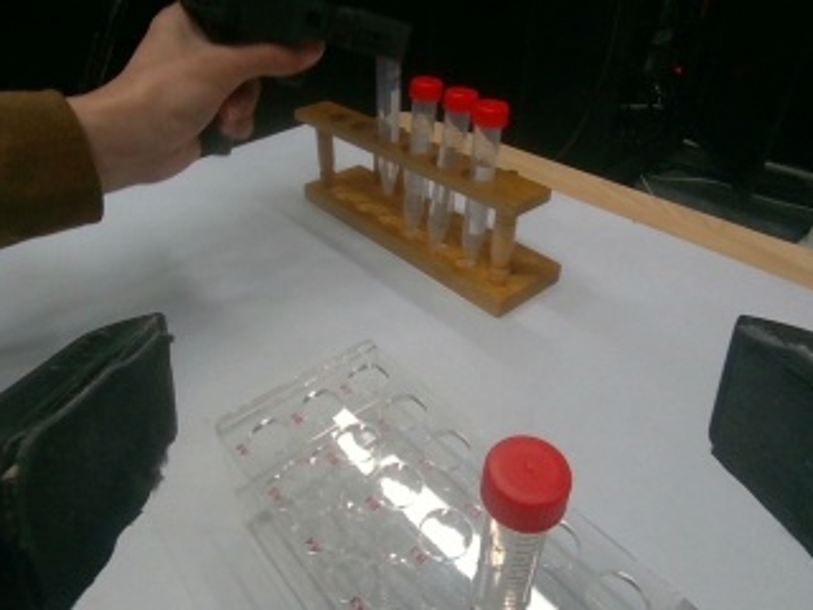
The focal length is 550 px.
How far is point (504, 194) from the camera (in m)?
0.340
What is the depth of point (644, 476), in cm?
27.5
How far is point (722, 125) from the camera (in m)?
1.718
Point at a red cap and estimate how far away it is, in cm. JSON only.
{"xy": [527, 486], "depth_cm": 12.8}
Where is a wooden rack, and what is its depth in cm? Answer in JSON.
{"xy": [511, 273], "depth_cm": 39.3}
